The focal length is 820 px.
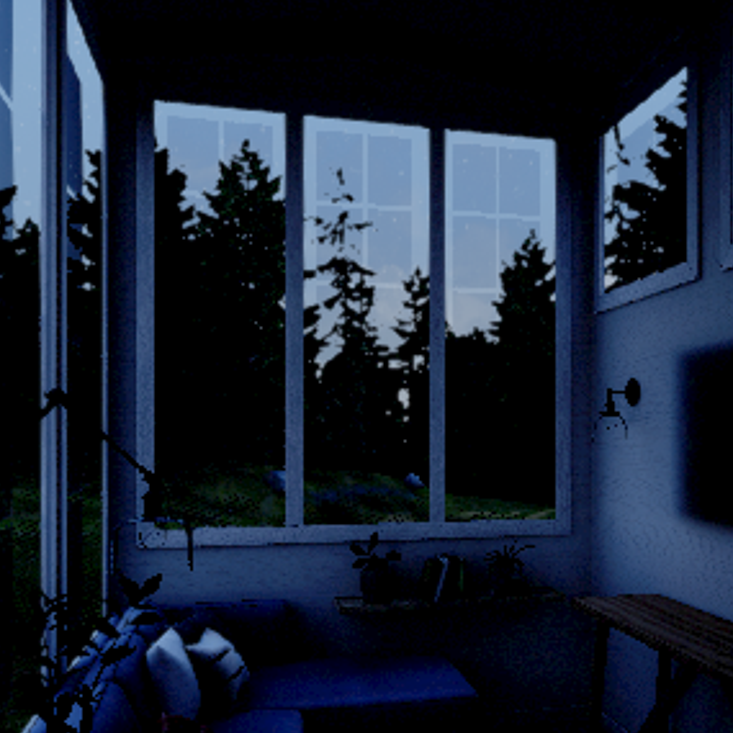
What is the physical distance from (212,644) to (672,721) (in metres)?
2.30

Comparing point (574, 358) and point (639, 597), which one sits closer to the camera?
point (639, 597)

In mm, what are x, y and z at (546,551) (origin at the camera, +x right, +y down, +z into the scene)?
(1110, 1140, 4844)

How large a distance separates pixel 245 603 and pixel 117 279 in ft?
6.12

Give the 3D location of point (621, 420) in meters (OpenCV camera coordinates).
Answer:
(1.47, 0.32, 4.56)

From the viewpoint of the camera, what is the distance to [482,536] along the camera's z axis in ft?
15.7

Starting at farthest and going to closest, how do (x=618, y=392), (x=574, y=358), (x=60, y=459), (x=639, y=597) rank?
1. (x=574, y=358)
2. (x=618, y=392)
3. (x=639, y=597)
4. (x=60, y=459)

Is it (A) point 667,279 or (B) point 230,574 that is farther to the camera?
(B) point 230,574

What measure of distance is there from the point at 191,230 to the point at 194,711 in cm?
5306

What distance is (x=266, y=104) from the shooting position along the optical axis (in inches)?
189

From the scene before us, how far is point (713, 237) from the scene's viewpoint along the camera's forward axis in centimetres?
370

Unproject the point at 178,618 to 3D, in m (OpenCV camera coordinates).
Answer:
(-0.96, 1.34, 4.35)

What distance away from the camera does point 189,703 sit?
10.7 feet

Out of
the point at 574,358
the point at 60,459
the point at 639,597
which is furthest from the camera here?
the point at 574,358

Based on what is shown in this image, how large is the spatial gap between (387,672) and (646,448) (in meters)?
1.82

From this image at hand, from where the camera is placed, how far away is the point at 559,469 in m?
4.88

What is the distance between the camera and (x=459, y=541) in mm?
4773

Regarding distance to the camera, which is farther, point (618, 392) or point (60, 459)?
point (618, 392)

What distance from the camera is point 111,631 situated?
1.92m

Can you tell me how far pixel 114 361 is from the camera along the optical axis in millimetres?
4589

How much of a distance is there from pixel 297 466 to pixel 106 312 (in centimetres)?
127

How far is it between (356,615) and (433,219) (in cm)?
234

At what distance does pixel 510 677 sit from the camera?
475 cm
